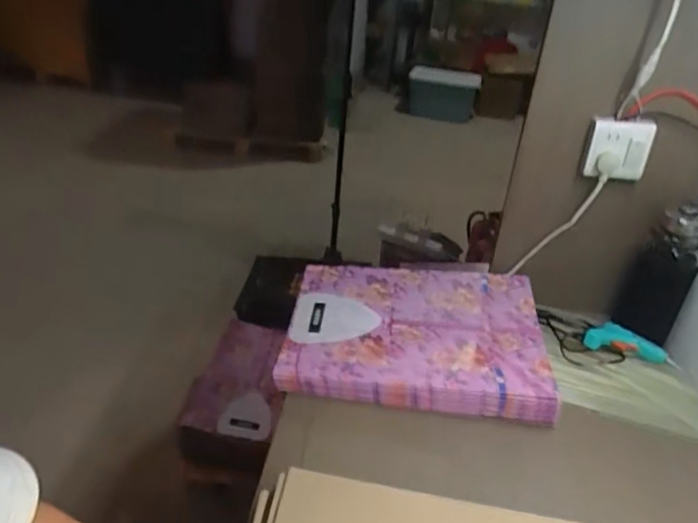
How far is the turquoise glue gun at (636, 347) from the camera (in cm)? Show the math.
Endpoints: (582, 344), (675, 364)
True span ≈ 15.0 cm
Span in the image = sqrt((675 - 582)^2 + (364 - 344)^2) = 95 px
Focal length ≈ 560 px
Distance = focal length * true span / span in the image = 560 * 15.0 / 95 = 88.4 cm
